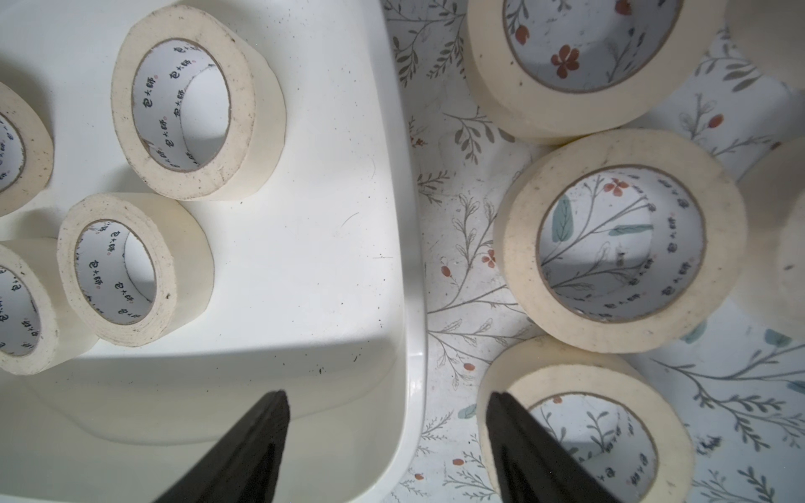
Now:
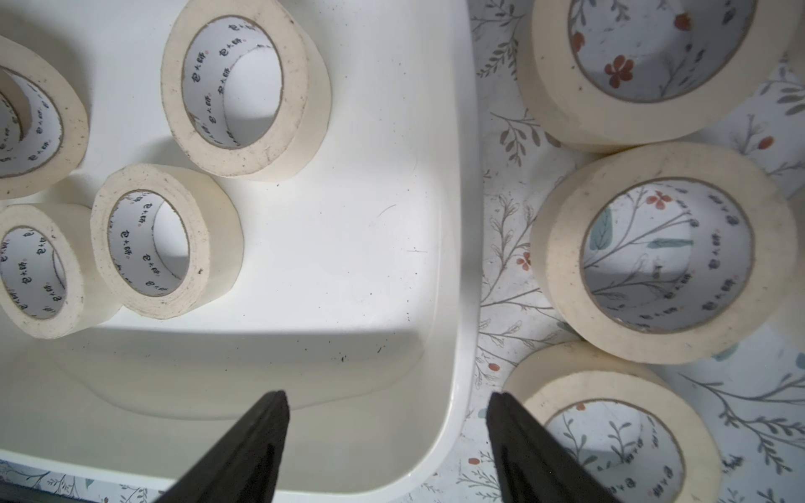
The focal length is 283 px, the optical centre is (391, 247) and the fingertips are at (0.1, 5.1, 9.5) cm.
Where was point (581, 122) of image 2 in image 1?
[525, 117]
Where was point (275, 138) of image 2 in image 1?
[227, 157]
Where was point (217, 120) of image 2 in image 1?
[175, 142]
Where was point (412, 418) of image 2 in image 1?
[380, 427]
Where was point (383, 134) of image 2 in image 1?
[339, 143]
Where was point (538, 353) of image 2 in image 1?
[510, 350]
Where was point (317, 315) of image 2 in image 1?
[291, 328]
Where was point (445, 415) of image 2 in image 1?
[404, 415]
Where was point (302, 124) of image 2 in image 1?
[253, 141]
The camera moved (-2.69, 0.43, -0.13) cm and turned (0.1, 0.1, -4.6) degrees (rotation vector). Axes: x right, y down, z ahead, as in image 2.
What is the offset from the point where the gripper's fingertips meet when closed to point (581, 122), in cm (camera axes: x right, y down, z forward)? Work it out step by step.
Same point in image 1: (525, 117)
Lens distortion: small
Without the rotation = (525, 117) rotated by (-0.1, -0.1, 4.6) degrees = (534, 129)
Parallax in x = 534 − 581 = -47 px
Pixels from centre = 534 − 391 = 143 px
Depth = (focal length × move right − pixels from centre × move ahead) / parallax = (283 × (-2.69) − 143 × (-0.13)) / (-47) = (-761.27 − (-18.59)) / (-47) = -742.68 / (-47) = 15.8 cm
Right of the camera ≈ 10.7 cm
Down from the camera ≈ -6.6 cm
From the fingertips = (right, down, depth) − fingertips = (10.7, -6.6, 15.8) − (0.1, 5.1, 9.5) = (10.6, -11.7, 6.3) cm
Would closing now pinch that exact spot? no
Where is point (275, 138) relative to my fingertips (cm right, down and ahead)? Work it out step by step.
Same point in image 1: (227, 157)
Lens distortion: small
Without the rotation = (227, 157) rotated by (-0.1, -0.1, 4.6) degrees = (234, 145)
Parallax in x = 234 − 275 = -41 px
Pixels from centre = 234 − 391 = -157 px
Depth = (focal length × move right − pixels from centre × move ahead) / parallax = (283 × (-2.69) − (-157) × (-0.13)) / (-41) = (-761.27 − 20.41) / (-41) = -781.68 / (-41) = 19.1 cm
Right of the camera ≈ -7.8 cm
Down from the camera ≈ -6.9 cm
From the fingertips = (right, down, depth) − fingertips = (-7.8, -6.9, 19.1) − (0.1, 5.1, 9.5) = (-7.9, -12.0, 9.6) cm
Would closing now pinch that exact spot? no
